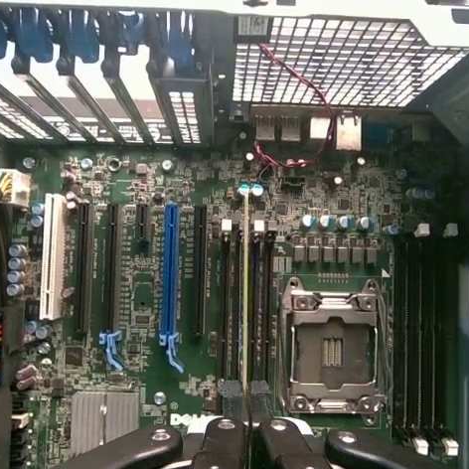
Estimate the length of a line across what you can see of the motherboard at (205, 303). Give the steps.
True size ≈ 27.6 cm
Edges: (25, 313), (413, 292)
Size in pixels = sqrt((413 - 25)^2 + (313 - 292)^2) = 389 px
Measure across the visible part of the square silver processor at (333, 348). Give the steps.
True size ≈ 8.4 cm
Edges: (333, 292), (333, 412)
Size in pixels = 412 - 292 = 120 px
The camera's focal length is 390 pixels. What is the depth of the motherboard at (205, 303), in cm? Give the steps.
Depth = focal length * true size / size in pixels = 390 * 27.6 / 389 = 27.7 cm
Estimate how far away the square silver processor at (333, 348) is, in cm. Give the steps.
Depth = focal length * true size / size in pixels = 390 * 8.4 / 120 = 27.3 cm
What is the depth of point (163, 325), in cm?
26.9
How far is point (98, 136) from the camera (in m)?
0.269
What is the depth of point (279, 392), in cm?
27.5
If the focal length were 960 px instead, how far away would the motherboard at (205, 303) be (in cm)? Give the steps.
Depth = focal length * true size / size in pixels = 960 * 27.6 / 389 = 68.1 cm
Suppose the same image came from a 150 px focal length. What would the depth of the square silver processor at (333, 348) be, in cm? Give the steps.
Depth = focal length * true size / size in pixels = 150 * 8.4 / 120 = 10.5 cm
